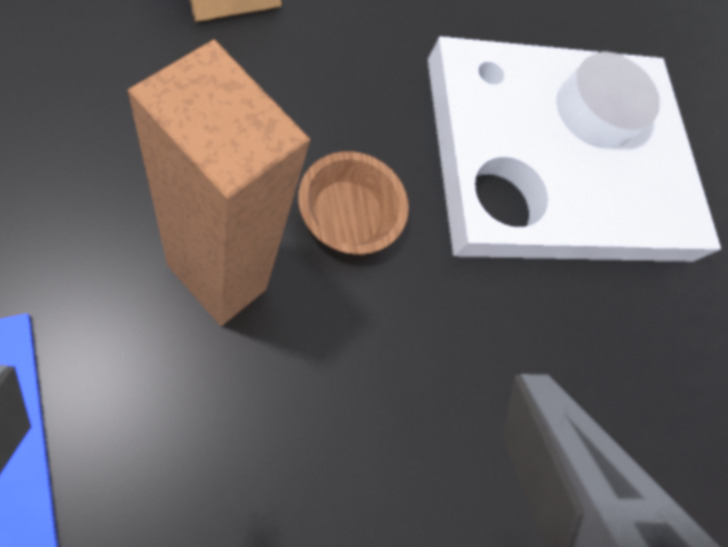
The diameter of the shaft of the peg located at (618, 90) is 5.4 centimetres.
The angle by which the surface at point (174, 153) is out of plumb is 0 deg.
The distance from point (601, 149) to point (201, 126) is 27.9 centimetres.
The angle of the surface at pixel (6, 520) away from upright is 90 deg.
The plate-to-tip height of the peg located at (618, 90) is 2.2 centimetres.
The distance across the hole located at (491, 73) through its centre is 1.8 centimetres.
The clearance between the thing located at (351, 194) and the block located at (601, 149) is 3.1 centimetres.
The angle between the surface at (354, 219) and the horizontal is 0 deg.
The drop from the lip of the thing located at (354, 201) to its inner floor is 1.5 centimetres.
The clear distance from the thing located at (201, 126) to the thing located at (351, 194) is 3.4 centimetres.
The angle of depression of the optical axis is 67 deg.
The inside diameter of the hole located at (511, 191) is 4.5 centimetres.
